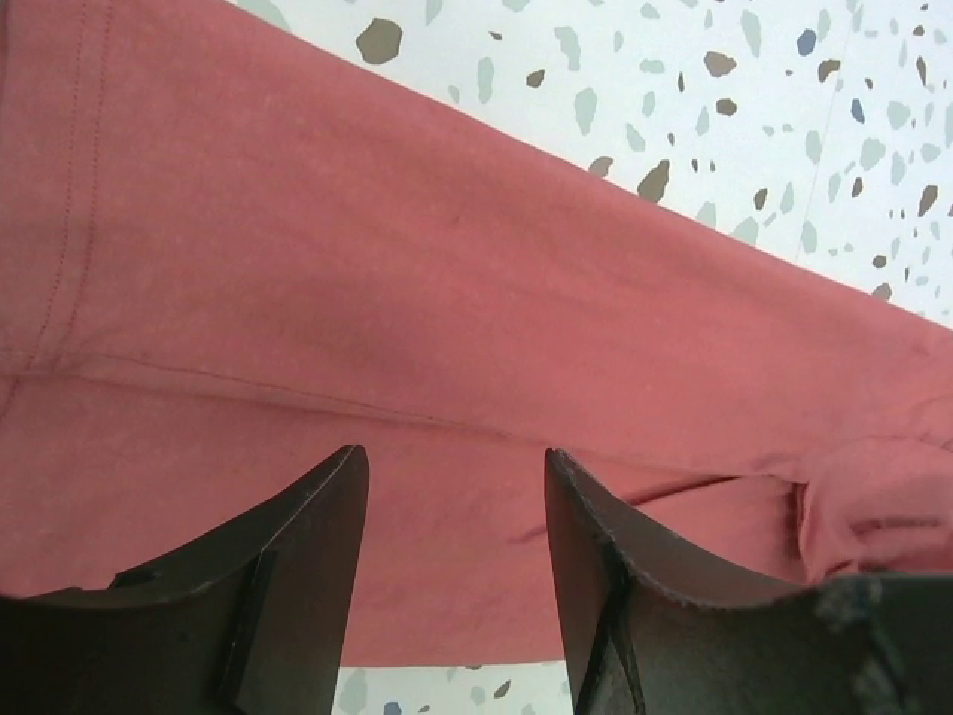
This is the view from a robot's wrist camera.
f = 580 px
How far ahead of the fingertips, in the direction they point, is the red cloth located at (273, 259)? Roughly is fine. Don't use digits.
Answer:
Eighty-seven millimetres.
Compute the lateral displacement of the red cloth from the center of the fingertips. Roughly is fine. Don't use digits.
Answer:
Left sixty-eight millimetres.
